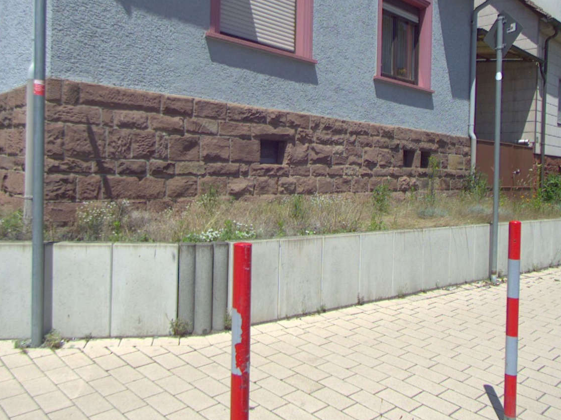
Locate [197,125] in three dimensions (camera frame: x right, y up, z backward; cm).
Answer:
(-98, 96, -573)

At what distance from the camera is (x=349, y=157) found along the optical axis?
25.5 feet

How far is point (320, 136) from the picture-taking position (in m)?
7.31

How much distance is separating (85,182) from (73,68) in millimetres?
1073

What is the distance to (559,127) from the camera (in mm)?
14874

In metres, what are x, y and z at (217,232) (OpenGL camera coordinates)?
(-0.56, -0.19, -4.33)

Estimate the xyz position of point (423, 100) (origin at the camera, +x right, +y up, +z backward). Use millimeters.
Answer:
(2713, 2012, -9394)

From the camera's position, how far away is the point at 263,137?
6.73 metres

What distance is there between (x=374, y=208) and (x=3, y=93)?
186 inches

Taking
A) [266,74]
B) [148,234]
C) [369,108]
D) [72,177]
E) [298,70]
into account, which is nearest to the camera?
[148,234]

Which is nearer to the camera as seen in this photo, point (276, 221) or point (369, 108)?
point (276, 221)

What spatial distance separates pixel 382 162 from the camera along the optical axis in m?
8.47

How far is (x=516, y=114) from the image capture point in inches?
555

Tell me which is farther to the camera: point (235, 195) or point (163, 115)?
point (235, 195)

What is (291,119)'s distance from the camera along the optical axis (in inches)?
268

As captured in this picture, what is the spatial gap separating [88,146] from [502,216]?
537 cm

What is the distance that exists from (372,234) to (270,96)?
258 cm

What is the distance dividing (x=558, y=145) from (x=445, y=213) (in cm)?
1060

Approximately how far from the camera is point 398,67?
948cm

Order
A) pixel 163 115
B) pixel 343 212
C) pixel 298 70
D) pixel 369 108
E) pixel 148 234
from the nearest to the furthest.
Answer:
pixel 148 234, pixel 163 115, pixel 343 212, pixel 298 70, pixel 369 108

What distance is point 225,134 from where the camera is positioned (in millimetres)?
6039

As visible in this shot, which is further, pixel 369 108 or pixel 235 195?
pixel 369 108

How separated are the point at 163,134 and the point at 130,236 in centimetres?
169
